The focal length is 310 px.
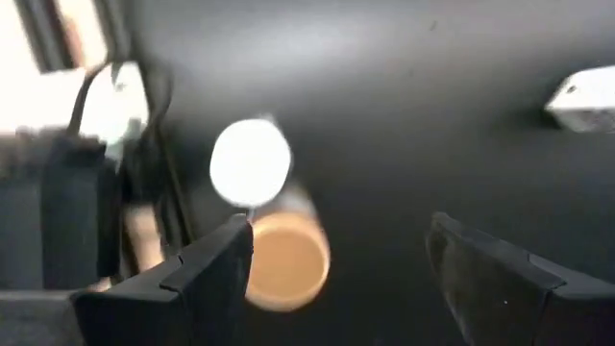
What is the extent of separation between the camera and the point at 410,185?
312 millimetres

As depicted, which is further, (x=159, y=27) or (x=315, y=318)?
(x=315, y=318)

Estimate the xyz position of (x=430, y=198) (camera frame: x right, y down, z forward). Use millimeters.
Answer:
(122, 22, 317)

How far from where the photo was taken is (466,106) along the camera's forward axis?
0.296 meters

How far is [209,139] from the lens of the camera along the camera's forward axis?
287mm

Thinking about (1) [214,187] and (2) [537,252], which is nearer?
(1) [214,187]

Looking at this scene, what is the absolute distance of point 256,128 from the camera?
186mm

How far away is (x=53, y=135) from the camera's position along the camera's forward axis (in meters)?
0.162

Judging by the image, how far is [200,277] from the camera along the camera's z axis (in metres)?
0.066

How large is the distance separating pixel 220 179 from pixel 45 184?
3.15 inches

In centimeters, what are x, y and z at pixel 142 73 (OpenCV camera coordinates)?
(-14.5, -8.9, 26.7)

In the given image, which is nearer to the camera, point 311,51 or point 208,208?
point 311,51

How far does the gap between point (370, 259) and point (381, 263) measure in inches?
0.51

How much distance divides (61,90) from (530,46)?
41.4 centimetres

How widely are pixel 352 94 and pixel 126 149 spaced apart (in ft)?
0.658

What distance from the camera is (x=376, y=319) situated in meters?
0.348

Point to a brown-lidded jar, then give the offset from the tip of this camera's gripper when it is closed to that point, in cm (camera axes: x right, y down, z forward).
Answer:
[286,259], offset (-2.4, 3.1, 7.9)

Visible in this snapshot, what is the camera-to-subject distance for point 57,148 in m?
0.153
